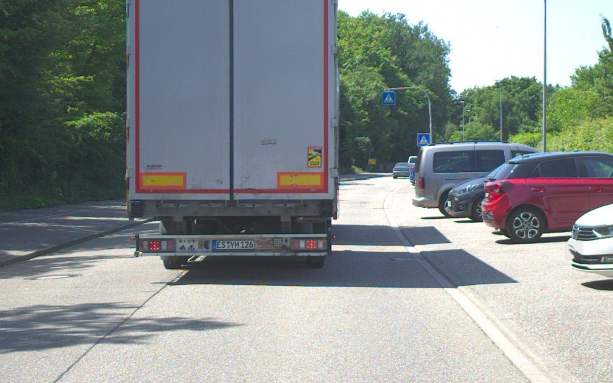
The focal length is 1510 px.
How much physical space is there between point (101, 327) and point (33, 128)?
3492 centimetres

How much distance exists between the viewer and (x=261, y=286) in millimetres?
17104

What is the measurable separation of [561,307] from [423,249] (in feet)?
33.7

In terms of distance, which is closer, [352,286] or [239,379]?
[239,379]

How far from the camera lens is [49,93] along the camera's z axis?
43.7 meters

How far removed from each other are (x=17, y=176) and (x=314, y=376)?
116 feet

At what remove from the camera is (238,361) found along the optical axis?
10.9m

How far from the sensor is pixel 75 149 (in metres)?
53.6

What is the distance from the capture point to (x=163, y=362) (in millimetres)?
10943

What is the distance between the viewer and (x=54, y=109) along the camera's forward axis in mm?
51403

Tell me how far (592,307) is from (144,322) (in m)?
4.18

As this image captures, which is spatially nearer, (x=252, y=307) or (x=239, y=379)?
(x=239, y=379)

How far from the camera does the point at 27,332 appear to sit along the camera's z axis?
42.9 ft

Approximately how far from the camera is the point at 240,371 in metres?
10.4

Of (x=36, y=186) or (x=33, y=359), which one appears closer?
(x=33, y=359)

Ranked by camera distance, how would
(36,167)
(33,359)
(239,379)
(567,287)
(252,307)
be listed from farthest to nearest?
(36,167) → (567,287) → (252,307) → (33,359) → (239,379)

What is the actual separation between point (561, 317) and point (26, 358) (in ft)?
16.2

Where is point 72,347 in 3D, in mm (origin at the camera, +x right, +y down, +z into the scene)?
(-1859, 1226, 11946)

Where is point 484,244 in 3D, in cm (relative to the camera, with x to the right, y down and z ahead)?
(294, 87, 2488)

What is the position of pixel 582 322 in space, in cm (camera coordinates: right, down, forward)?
(240, 114, 1313)

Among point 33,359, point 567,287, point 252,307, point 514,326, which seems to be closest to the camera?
point 33,359

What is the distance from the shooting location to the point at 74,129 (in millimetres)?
51044

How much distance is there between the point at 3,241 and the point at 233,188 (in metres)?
10.4
